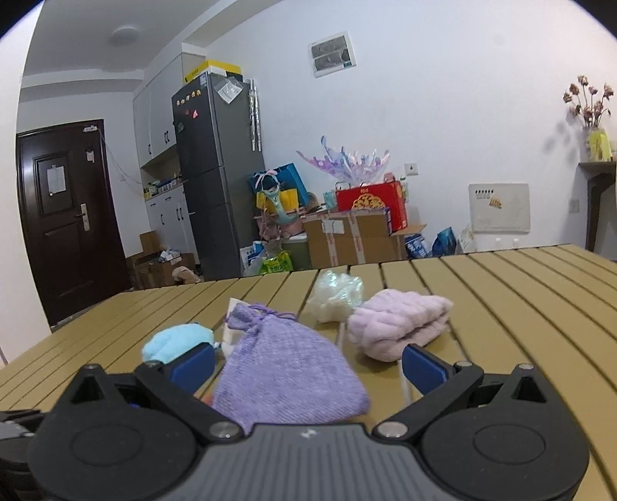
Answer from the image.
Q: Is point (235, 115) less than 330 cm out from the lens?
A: Yes.
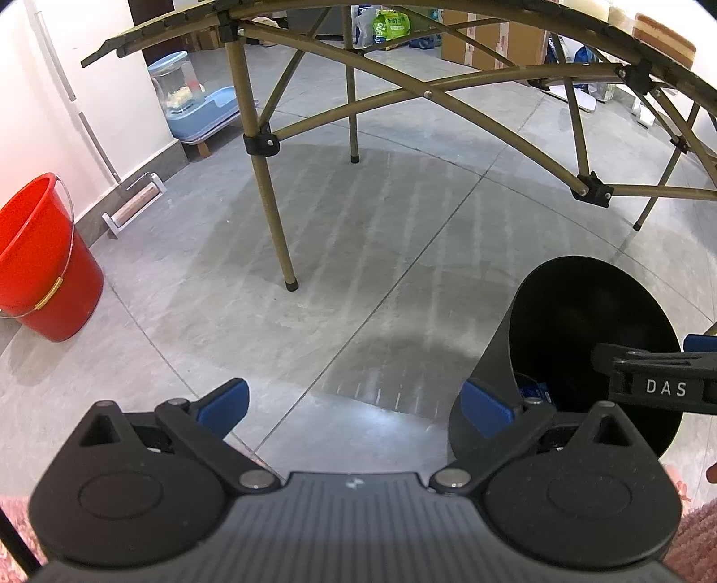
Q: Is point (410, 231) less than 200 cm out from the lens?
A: Yes.
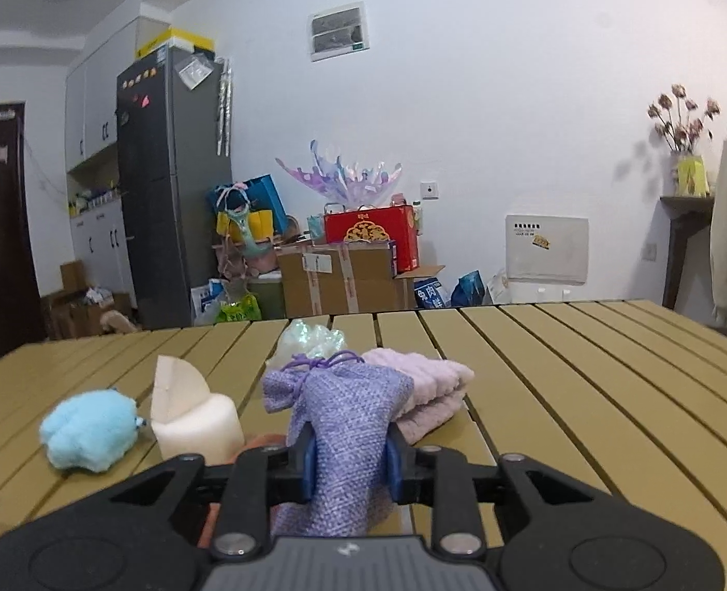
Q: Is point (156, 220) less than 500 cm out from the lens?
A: Yes.
